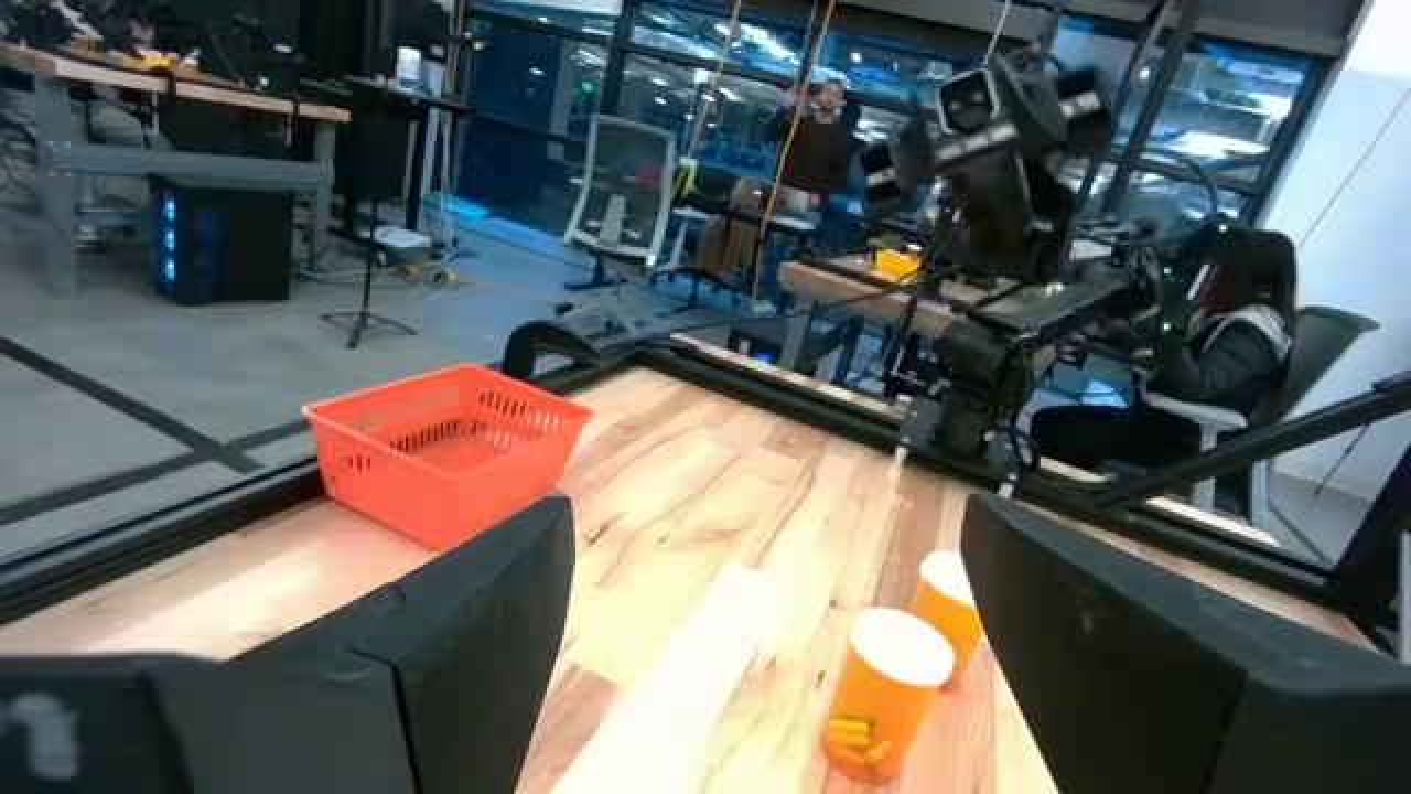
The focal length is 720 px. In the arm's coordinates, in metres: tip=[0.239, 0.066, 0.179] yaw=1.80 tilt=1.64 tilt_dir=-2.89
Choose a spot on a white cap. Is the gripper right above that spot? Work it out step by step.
White cap: pixel (898, 642)
Going straight down, the gripper lands: below the picture
Offset right in the picture ≈ 0.103 m
Offset up in the picture ≈ 0.174 m
Picture right, in the arm's axes = (cos(yaw), sin(yaw)) = (cos(1.80), sin(1.80)) = (-0.227, 0.974)
Picture up, in the arm's axes = (-sin(yaw), cos(yaw)) = (-0.974, -0.227)
Move = offset right * picture right + offset up * picture up = 0.103 * (-0.227, 0.974) + 0.174 * (-0.974, -0.227) = (-0.193, 0.061) m
Target = tip + move = (0.239, 0.066) + (-0.193, 0.061) = (0.046, 0.127) m
Length of the move = sqrt((-0.193)^2 + 0.061^2) = 0.202 m
Lined up (within 0.02 m)? 0.202 >= 0.02, so no
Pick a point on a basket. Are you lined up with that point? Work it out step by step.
Basket: pixel (444, 444)
Going straight down, the gripper lands: below the picture
Offset right in the picture ≈ -0.166 m
Offset up in the picture ≈ 0.374 m
Picture right, in the arm's axes = (cos(yaw), sin(yaw)) = (cos(1.80), sin(1.80)) = (-0.227, 0.974)
Picture up, in the arm's axes = (-sin(yaw), cos(yaw)) = (-0.974, -0.227)
Move = offset right * picture right + offset up * picture up = -0.166 * (-0.227, 0.974) + 0.374 * (-0.974, -0.227) = (-0.327, -0.247) m
Target = tip + move = (0.239, 0.066) + (-0.327, -0.247) = (-0.088, -0.181) m
Length of the move = sqrt((-0.327)^2 + (-0.247)^2) = 0.410 m
Lined up (within 0.02 m)? 0.410 >= 0.02, so no
